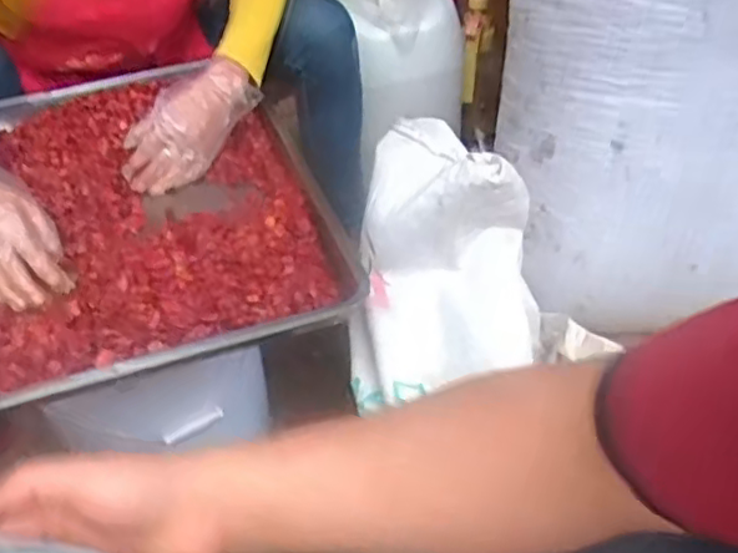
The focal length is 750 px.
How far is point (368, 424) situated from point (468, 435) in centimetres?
5.7

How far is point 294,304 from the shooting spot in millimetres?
754

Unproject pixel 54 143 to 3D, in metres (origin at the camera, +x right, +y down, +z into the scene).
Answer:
(-0.396, -0.167, 0.937)

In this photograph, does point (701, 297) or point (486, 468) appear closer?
point (486, 468)

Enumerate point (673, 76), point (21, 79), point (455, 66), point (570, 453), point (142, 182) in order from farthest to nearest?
point (455, 66), point (21, 79), point (673, 76), point (142, 182), point (570, 453)

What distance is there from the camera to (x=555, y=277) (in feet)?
3.809

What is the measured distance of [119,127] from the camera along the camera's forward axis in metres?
0.914

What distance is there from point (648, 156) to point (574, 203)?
120mm

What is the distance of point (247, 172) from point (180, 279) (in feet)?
0.794

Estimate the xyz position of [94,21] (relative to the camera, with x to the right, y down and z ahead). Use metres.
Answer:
(-0.386, -0.358, 1.048)

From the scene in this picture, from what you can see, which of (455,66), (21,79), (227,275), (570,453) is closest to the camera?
(570,453)

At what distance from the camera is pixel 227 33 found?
1034 millimetres

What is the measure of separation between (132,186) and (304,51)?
31.1 cm

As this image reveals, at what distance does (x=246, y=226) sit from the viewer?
78.3cm

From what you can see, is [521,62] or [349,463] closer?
[349,463]

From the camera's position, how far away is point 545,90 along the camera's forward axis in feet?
3.478

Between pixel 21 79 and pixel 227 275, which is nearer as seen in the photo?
pixel 227 275

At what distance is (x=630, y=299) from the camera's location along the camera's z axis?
1.177 metres

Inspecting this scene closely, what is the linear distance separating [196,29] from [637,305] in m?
0.782

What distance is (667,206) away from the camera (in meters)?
1.116

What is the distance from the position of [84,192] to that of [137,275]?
0.221 m

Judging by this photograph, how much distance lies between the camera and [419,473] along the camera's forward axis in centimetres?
40.1

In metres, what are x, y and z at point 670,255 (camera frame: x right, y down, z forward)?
(0.455, -0.031, 1.147)
